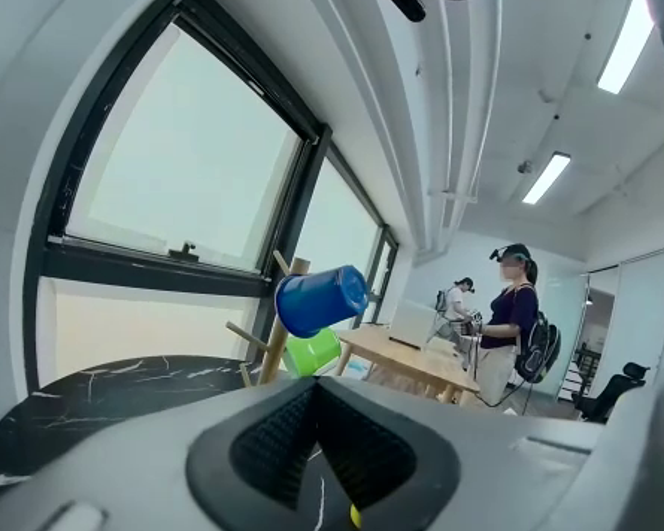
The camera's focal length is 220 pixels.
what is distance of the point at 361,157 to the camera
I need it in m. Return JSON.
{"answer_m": 1.357}
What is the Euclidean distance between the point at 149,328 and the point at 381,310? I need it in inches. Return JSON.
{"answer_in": 132.7}
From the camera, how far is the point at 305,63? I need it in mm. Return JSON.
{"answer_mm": 702}
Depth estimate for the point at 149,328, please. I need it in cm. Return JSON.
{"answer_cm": 62.6}
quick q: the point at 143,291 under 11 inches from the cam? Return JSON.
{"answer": false}
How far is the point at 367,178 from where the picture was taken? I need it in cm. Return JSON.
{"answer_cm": 163.6}
